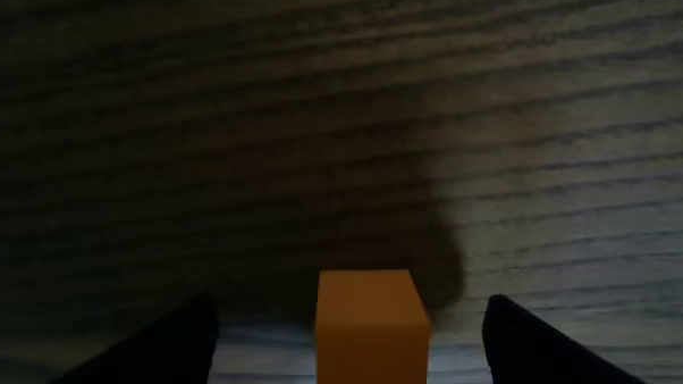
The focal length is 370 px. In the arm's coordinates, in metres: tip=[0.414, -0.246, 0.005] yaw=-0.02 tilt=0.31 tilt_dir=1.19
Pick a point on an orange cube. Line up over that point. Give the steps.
Orange cube: at (372, 323)
Where the gripper would land: (346, 316)
Error right in the image ≈ 0.005 m
Error up in the image ≈ 0.005 m
Image right, in the arm's axes = (cos(yaw), sin(yaw)) = (cos(-0.02), sin(-0.02)) = (1.000, -0.020)
Image up, in the arm's axes = (-sin(yaw), cos(yaw)) = (0.020, 1.000)
Move = error right * image right + error up * image up = 0.005 * (1.000, -0.020) + 0.005 * (0.020, 1.000) = (0.005, 0.005) m
New position = tip + move = (0.414, -0.246) + (0.005, 0.005) = (0.419, -0.241) m
Length of the move = sqrt(0.005^2 + 0.005^2) = 0.007 m
Lined up already (within 0.02 m)? 0.007 < 0.02, so yes
